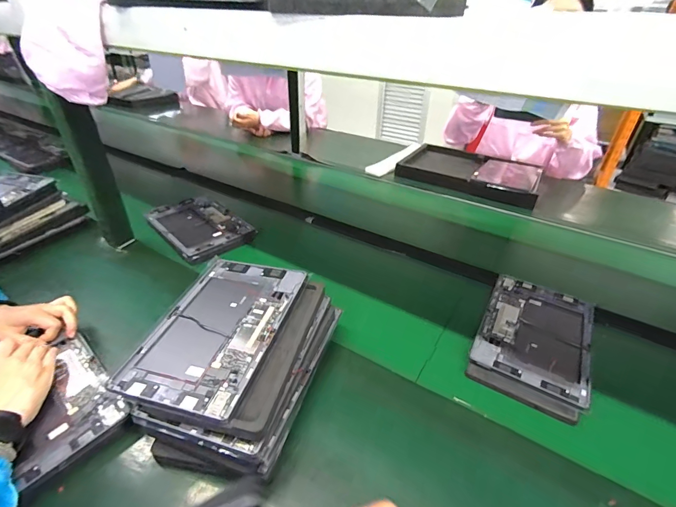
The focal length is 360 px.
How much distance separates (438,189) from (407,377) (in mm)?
713

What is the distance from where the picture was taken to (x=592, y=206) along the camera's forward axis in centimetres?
210.4

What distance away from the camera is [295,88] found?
115.8 cm

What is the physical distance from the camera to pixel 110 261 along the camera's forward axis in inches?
31.02

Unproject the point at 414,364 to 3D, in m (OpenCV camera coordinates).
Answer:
(0.121, 0.174, 0.562)

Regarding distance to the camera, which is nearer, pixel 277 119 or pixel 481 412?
pixel 481 412

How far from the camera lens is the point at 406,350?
0.58 meters

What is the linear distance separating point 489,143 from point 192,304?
3.864 ft

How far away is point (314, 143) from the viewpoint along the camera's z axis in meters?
1.58

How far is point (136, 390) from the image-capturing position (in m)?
0.42

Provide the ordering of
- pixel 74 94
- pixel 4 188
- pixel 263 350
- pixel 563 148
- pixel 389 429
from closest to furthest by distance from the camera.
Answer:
pixel 263 350 < pixel 389 429 < pixel 74 94 < pixel 4 188 < pixel 563 148

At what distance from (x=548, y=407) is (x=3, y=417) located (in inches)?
27.30

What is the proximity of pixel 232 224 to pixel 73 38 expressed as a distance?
17.13 inches

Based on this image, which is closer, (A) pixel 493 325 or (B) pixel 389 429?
(B) pixel 389 429

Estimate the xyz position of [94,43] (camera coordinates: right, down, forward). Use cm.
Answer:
(-36.6, -31.5, 53.8)

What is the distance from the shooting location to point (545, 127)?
1.04 metres

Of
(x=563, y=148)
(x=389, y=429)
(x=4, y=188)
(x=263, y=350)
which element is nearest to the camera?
(x=263, y=350)

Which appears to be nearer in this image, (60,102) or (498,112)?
(60,102)

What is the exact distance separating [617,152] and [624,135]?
0.09m

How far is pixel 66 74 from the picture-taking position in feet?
1.81

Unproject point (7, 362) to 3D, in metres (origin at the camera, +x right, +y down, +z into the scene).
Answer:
(-0.438, 0.145, 0.473)

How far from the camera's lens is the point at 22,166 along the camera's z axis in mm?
1336

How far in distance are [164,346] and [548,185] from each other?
4.035ft
